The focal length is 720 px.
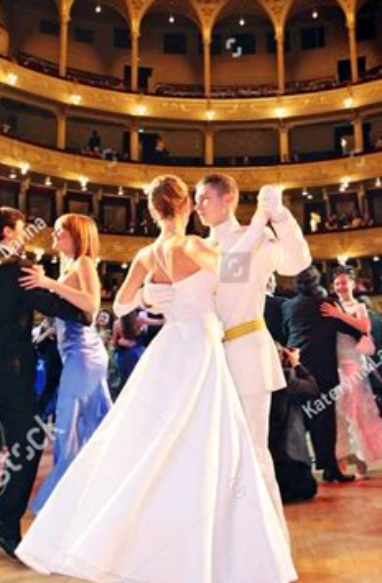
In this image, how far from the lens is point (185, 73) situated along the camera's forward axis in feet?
101

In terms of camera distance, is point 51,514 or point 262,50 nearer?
point 51,514

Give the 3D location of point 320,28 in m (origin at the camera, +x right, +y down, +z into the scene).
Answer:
(5.51, -11.17, 30.22)

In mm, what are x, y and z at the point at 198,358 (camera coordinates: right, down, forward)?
(34, 286, 3078)

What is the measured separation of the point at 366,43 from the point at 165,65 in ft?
27.8

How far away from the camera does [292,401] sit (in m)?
5.23

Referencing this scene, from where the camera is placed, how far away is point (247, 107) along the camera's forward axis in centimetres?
2772

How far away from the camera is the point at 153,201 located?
3324 millimetres

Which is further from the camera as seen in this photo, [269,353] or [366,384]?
[366,384]

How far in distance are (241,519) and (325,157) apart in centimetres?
2491

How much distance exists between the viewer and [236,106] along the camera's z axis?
27.7 metres

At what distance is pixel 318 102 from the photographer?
88.8ft

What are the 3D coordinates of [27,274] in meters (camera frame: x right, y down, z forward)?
(-0.88, -0.09, 3.93)

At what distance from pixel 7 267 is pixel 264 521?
6.47 feet

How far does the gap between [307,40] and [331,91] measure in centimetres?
476

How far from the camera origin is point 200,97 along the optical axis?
2778cm

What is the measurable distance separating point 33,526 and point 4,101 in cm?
2567

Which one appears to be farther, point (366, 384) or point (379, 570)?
point (366, 384)

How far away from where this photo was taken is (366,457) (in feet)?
21.4

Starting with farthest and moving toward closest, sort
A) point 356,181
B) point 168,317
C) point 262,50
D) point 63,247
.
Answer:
point 262,50
point 356,181
point 63,247
point 168,317

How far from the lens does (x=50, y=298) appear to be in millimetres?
3937

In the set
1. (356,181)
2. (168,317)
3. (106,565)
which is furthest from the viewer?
(356,181)

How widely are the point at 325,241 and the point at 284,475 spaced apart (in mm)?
20296
